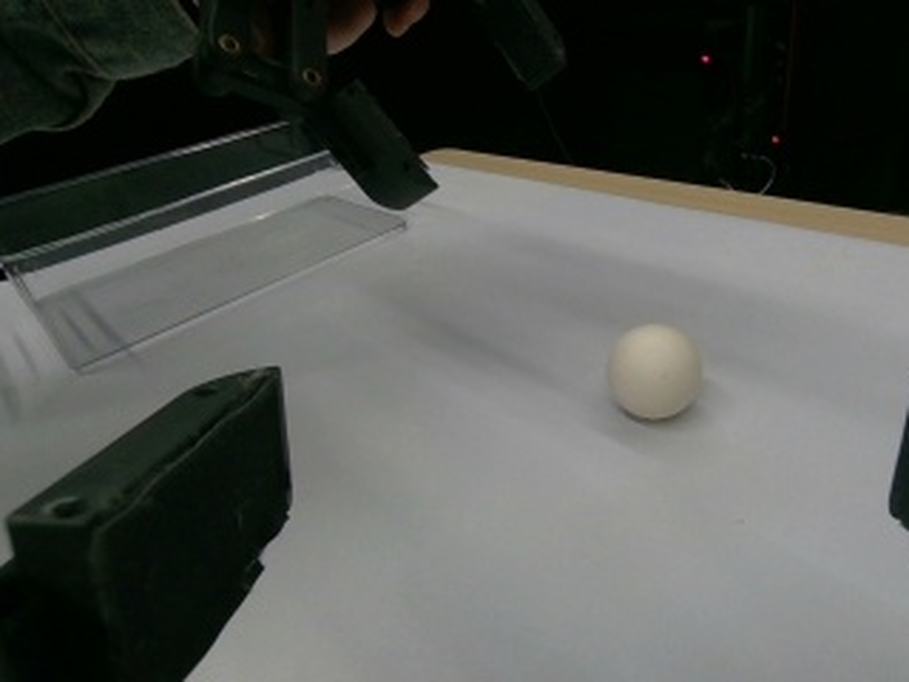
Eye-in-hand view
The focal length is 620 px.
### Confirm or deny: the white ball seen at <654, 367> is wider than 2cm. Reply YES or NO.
YES

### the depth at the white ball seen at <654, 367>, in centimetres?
24.7cm

